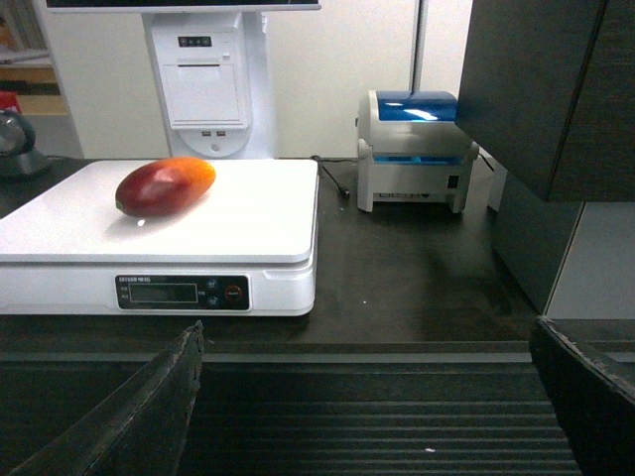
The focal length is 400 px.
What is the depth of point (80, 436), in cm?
6.6
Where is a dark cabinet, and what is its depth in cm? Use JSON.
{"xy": [536, 99], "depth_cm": 32.1}
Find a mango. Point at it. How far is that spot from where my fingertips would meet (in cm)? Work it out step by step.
Where the fingertips would meet: pixel (360, 336), depth ≈ 10.1 cm
Mango: pixel (165, 185), depth ≈ 42.0 cm
Forward = object depth - fingertip depth = 42.0 - 10.1 = 31.9 cm
Right of the fingertips ≈ -17.7 cm
Down from the fingertips ≈ -8.6 cm
Distance = √(forward² + right² + down²) = √(31.9² + (-17.7)² + (-8.6)²) = 37.5 cm
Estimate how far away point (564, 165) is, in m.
0.293
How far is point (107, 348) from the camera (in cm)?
39.8
